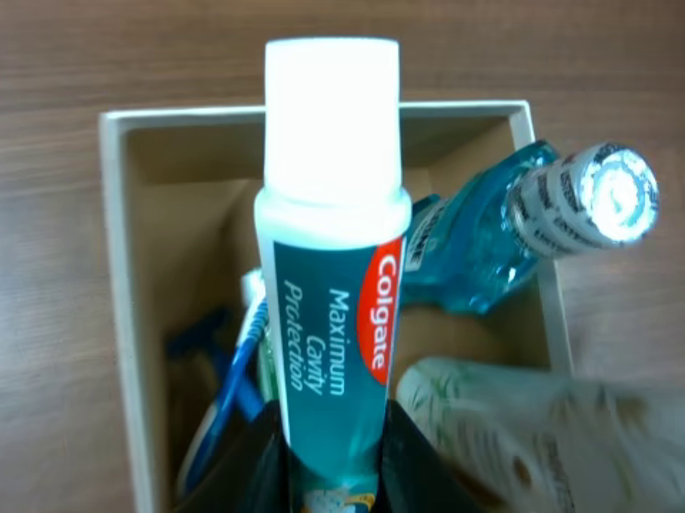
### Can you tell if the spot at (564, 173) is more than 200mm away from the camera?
no

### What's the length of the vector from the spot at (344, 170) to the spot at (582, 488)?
138mm

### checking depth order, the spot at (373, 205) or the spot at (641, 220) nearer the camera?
the spot at (373, 205)

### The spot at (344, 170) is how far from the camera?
56mm

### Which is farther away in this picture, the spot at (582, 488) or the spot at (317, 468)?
the spot at (582, 488)

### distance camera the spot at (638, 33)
380mm

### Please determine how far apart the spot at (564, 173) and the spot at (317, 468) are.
106mm

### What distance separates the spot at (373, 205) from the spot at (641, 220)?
112mm

